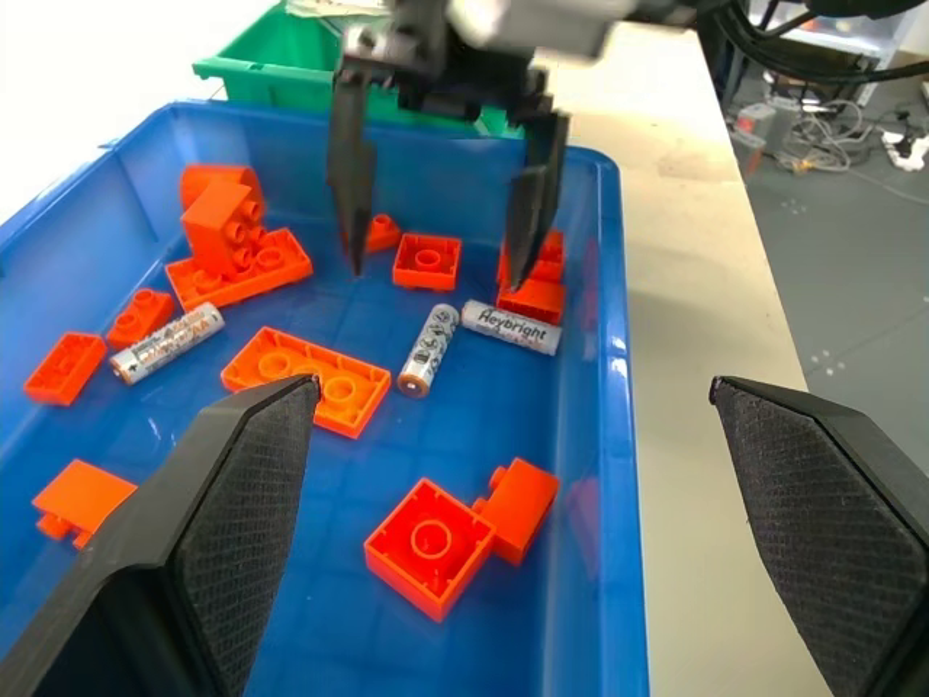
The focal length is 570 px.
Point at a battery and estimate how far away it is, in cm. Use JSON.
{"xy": [137, 362], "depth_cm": 22.3}
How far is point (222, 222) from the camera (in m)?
0.239
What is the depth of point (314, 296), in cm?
26.7
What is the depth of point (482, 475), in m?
0.208
